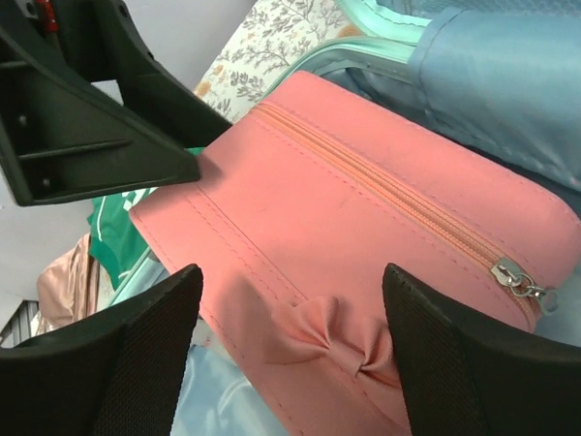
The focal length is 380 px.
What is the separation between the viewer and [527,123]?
173mm

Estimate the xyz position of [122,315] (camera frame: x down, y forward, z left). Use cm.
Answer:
(2.4, 9.3, 4.1)

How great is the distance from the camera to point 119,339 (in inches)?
3.20

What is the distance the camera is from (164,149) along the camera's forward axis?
0.181 metres

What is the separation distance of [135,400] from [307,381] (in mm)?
73

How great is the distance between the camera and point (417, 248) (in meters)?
0.155

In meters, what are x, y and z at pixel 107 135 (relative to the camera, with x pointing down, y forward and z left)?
(-0.039, 0.178, 0.086)

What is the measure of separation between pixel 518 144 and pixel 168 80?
8.35 inches

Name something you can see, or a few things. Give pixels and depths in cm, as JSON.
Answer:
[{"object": "bow", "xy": [335, 343], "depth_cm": 14.2}]

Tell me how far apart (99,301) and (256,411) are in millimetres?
355

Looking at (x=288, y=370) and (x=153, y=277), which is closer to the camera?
(x=288, y=370)

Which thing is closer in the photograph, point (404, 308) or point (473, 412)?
point (473, 412)

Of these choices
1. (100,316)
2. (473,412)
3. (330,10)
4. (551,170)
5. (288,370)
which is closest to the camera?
(473,412)

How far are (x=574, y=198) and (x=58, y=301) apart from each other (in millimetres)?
627

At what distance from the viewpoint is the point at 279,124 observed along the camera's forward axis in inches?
8.44

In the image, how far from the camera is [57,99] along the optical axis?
0.171 metres

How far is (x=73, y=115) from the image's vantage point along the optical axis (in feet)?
0.572

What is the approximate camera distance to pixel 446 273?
14.7 centimetres
